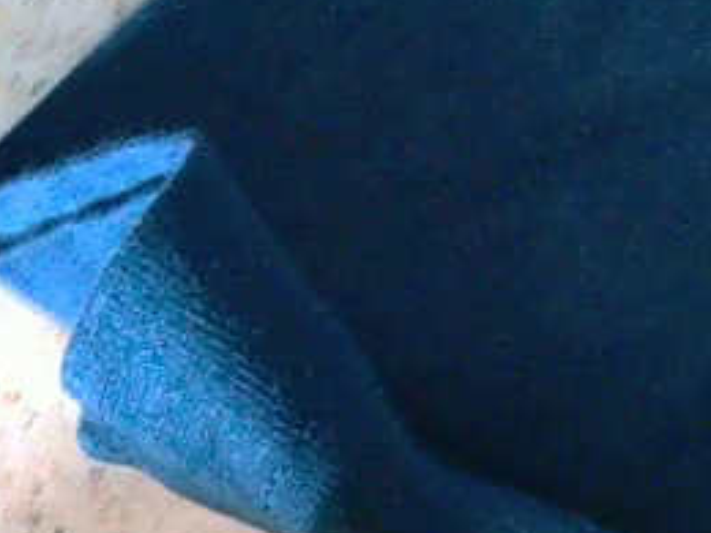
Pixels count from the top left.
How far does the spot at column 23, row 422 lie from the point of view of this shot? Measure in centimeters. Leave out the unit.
15.4
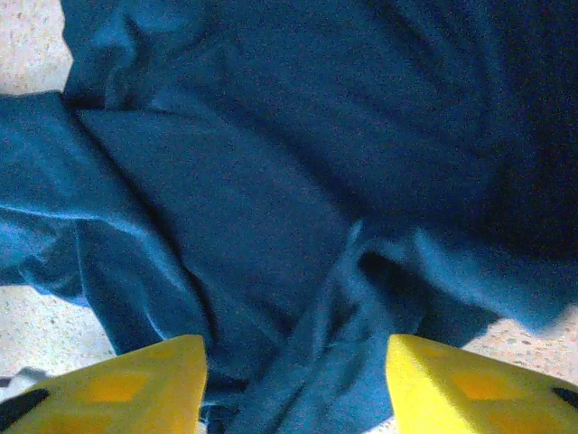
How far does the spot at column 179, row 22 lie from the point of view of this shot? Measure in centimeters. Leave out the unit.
21.1
